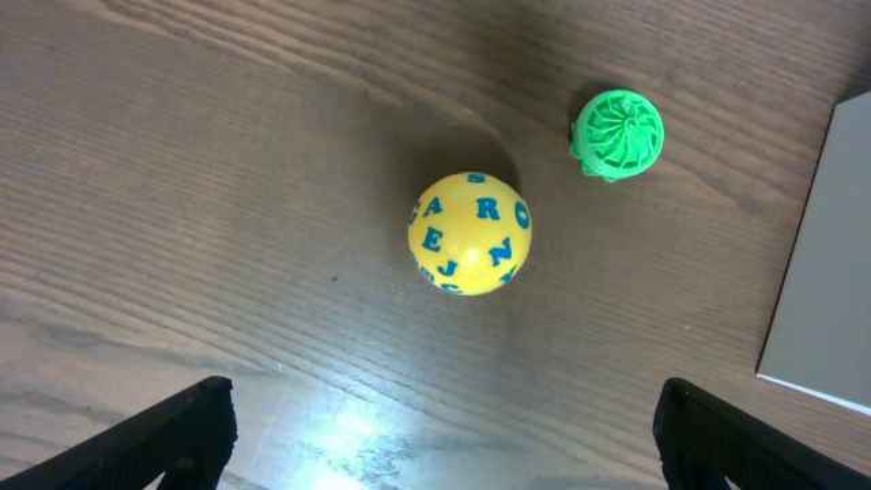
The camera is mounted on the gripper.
Estimate the round green ribbed toy's real width, not how big it looks in the image.
Options: 15 mm | 54 mm | 28 mm
Answer:
54 mm
Guess how far the round green ribbed toy is from the lens.
Options: 167 mm | 255 mm
Answer:
255 mm
